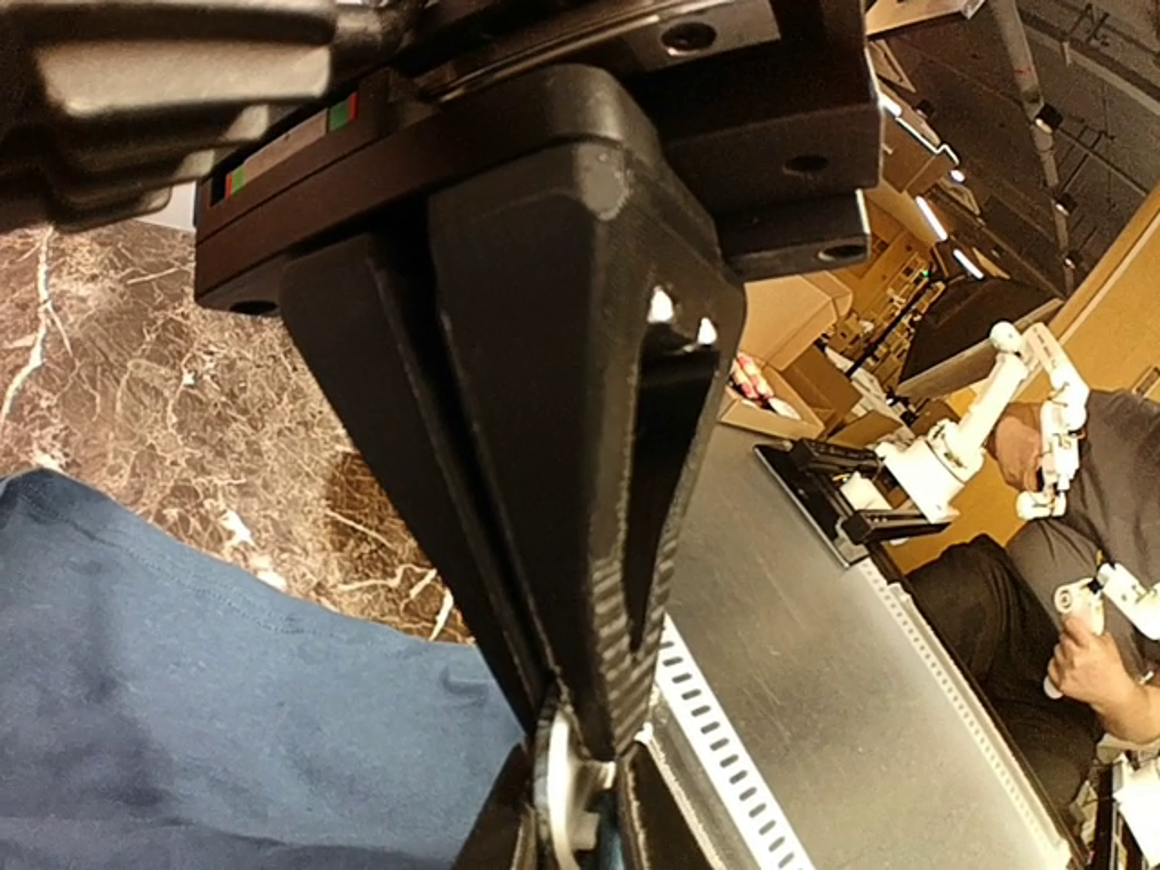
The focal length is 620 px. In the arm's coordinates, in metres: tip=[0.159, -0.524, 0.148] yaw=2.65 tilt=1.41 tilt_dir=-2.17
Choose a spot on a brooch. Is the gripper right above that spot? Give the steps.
Brooch: at (560, 796)
Spot straight below the gripper: (579, 766)
Error right in the image: about -0.011 m
Error up in the image: about -0.013 m
Image right, in the arm's axes = (cos(yaw), sin(yaw)) = (cos(2.65), sin(2.65)) = (-0.882, 0.472)
Image up, in the arm's axes = (-sin(yaw), cos(yaw)) = (-0.472, -0.882)
Move = error right * image right + error up * image up = -0.011 * (-0.882, 0.472) + (-0.013) * (-0.472, -0.882) = (0.016, 0.006) m
Goal = tip + move = (0.159, -0.524) + (0.016, 0.006) = (0.175, -0.518) m
Length of the move = sqrt(0.016^2 + 0.006^2) = 0.017 m
Lined up (within 0.02 m)? 0.017 < 0.02, so yes
